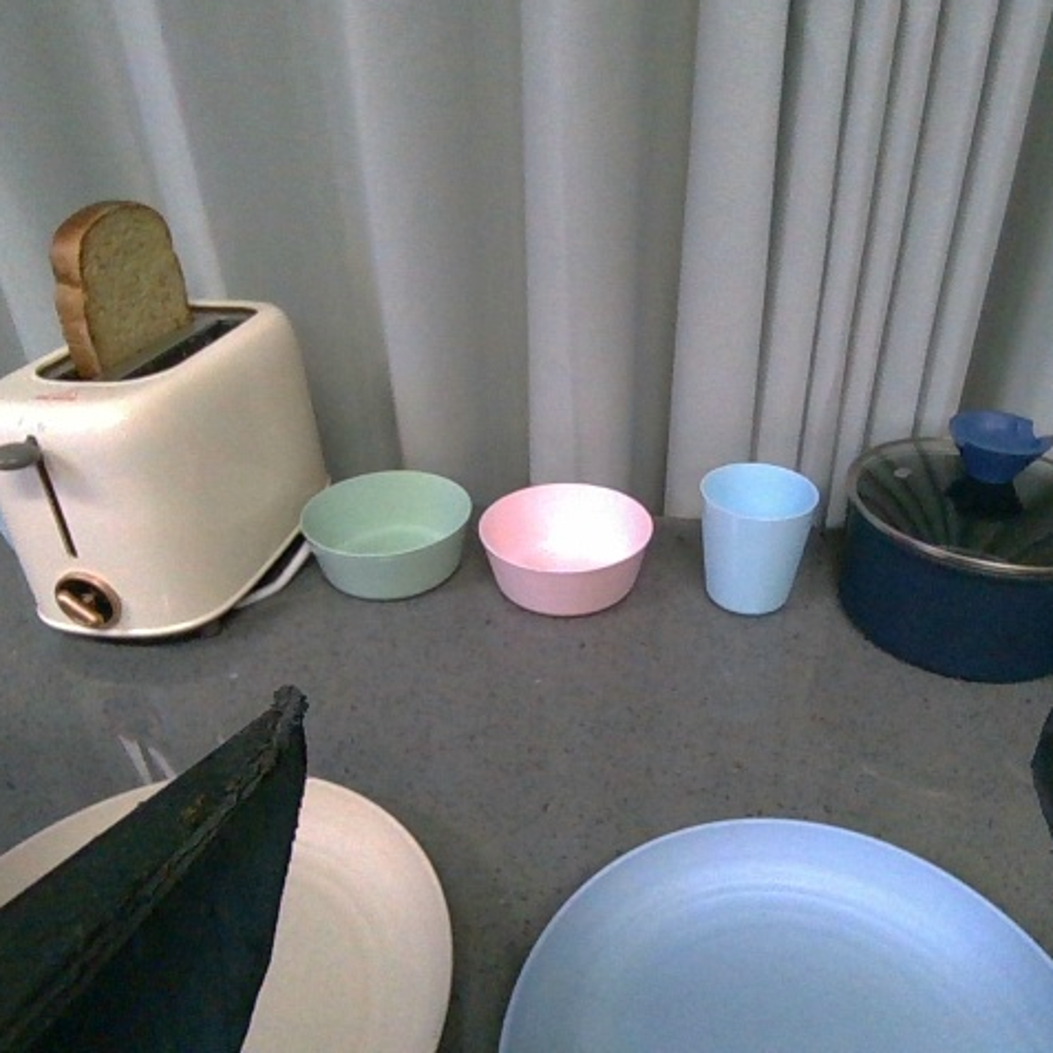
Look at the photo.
Which border of the image, right or left, is nearer to the toaster? -> left
If the centre marker had to be moved to sit on the toaster, should the marker go left or right? -> left
